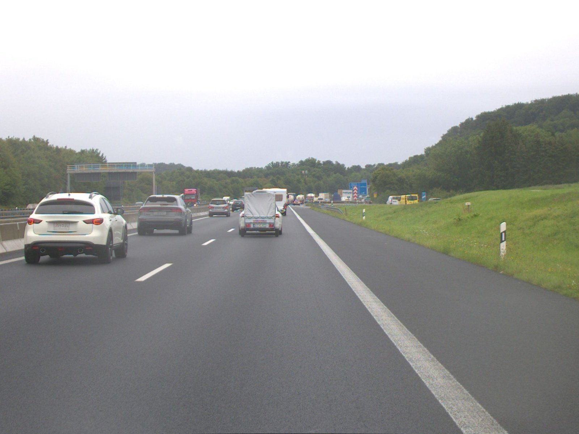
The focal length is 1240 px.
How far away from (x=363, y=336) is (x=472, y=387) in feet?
11.7

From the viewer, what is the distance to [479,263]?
94.2 feet

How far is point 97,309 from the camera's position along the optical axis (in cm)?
1682

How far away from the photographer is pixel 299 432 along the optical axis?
8.23 meters

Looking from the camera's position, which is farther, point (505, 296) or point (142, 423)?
point (505, 296)

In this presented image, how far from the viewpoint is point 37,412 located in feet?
28.7

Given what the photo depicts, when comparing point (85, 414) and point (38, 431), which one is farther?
point (85, 414)

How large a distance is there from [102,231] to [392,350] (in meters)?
15.7

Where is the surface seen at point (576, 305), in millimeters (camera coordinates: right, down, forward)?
(4135, 1271, 17864)

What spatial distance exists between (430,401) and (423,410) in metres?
0.35

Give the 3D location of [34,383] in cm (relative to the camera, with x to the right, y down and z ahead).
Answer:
(-211, 137, 1025)

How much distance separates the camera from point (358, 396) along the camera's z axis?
31.3ft

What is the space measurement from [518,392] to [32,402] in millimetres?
3753

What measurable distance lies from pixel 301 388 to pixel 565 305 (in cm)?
890

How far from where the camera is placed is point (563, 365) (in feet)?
37.5

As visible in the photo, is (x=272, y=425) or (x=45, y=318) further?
(x=45, y=318)

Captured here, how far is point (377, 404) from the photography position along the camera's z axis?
9182 mm

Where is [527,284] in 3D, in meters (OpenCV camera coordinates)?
(4.27, 1.20, 22.24)

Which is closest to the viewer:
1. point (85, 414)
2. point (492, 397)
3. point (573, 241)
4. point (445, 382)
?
point (85, 414)

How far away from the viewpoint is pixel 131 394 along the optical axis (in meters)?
9.73

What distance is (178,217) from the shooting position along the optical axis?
50850 millimetres

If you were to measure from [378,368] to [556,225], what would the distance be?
3161cm

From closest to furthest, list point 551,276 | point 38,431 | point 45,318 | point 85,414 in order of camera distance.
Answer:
1. point 38,431
2. point 85,414
3. point 45,318
4. point 551,276
